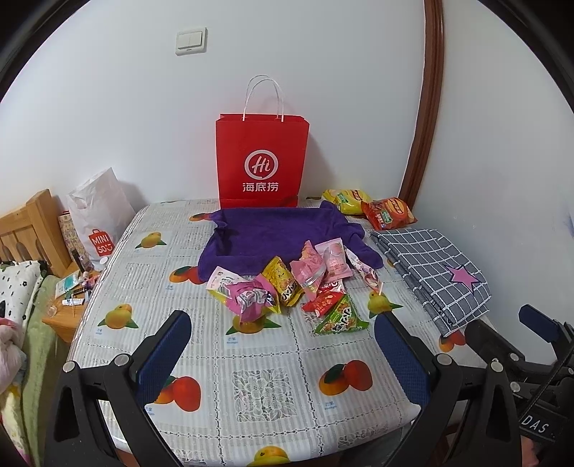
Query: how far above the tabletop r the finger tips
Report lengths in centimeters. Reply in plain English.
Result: The drop is 19.7 cm.
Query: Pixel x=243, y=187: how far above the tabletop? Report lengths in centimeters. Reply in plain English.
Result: It's 8.4 cm up.
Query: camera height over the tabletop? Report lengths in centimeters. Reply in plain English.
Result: It's 30.4 cm up.
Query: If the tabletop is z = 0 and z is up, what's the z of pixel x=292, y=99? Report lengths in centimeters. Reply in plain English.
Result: It's 33.0 cm up.
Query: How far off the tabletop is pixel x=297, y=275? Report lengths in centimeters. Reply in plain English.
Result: It's 4.4 cm up.
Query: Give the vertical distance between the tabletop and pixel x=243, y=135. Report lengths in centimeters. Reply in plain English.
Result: Its height is 22.8 cm.
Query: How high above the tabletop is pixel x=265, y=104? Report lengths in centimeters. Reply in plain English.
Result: It's 31.0 cm up.
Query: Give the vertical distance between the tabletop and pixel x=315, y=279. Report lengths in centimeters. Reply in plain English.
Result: Its height is 4.0 cm.
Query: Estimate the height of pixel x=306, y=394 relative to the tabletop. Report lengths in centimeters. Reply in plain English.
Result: Its height is 0.0 cm.
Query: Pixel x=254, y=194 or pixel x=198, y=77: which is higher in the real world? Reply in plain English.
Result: Pixel x=198, y=77 is higher.
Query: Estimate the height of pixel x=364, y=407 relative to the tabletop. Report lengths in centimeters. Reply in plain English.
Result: It's 0.0 cm up.
